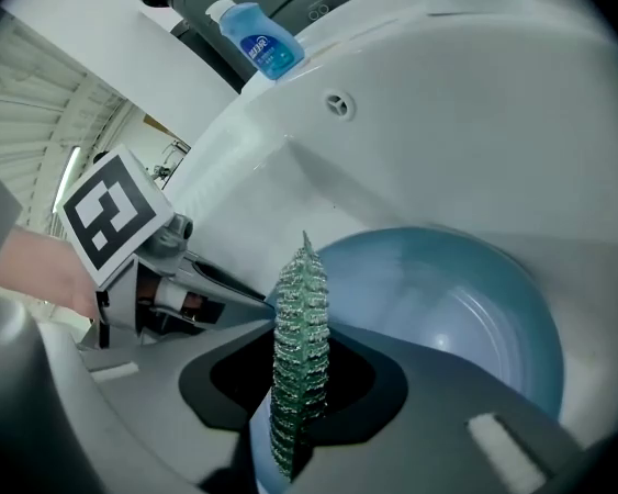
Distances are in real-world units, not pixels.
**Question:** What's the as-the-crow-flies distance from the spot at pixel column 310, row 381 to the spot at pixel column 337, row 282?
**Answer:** About 0.100 meters.

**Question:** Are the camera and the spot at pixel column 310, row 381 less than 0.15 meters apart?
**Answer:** Yes.

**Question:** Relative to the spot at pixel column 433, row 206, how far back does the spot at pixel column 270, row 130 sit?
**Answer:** About 0.076 meters.

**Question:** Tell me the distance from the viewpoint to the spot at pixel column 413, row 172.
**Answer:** About 0.098 meters.

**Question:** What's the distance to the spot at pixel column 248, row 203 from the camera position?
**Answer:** About 0.187 meters.

